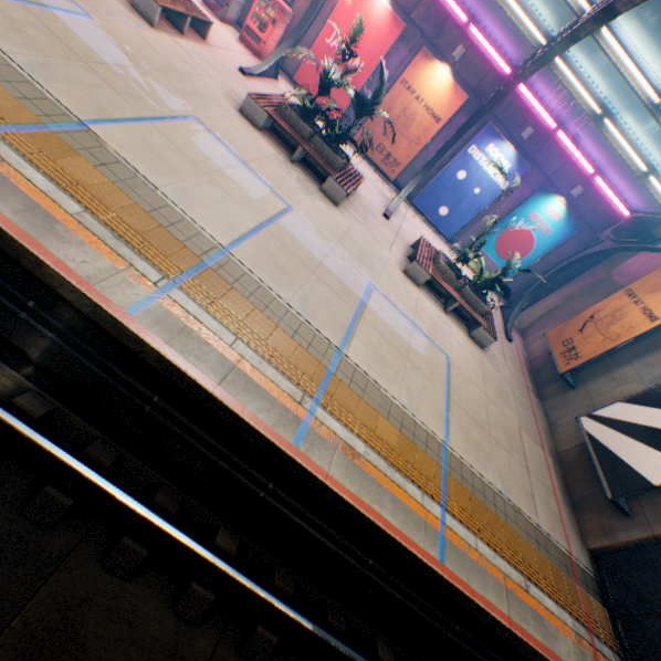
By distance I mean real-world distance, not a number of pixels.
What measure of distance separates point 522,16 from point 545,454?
494 inches

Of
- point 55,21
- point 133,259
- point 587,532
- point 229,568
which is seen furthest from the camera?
point 587,532

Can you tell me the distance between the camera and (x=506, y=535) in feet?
23.0

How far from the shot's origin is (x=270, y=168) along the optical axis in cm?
959

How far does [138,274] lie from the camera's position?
5.01 metres

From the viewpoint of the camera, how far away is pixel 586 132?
13748 mm

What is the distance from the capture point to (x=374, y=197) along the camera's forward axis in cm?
1424

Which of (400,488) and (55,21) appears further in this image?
(55,21)

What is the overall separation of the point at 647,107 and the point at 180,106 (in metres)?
10.8

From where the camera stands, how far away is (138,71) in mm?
8082

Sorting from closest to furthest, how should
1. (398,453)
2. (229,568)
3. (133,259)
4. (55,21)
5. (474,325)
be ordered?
(229,568), (133,259), (398,453), (55,21), (474,325)

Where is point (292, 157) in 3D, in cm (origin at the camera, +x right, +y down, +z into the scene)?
(-118, -541, 1105)

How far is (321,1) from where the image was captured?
12877 mm

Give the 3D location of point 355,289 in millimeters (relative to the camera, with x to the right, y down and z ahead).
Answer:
(625, -1031, 8781)

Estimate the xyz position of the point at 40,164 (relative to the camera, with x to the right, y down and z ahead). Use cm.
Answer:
(-405, -232, 499)

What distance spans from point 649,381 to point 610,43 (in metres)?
8.89

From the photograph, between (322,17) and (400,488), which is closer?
(400,488)

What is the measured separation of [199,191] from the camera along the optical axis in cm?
696

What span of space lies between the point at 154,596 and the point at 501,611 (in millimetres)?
5314

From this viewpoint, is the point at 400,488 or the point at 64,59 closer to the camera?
the point at 400,488

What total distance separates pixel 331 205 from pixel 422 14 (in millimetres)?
9174

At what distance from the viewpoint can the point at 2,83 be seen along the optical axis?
5.40 metres

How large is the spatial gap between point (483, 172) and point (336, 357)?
1310cm
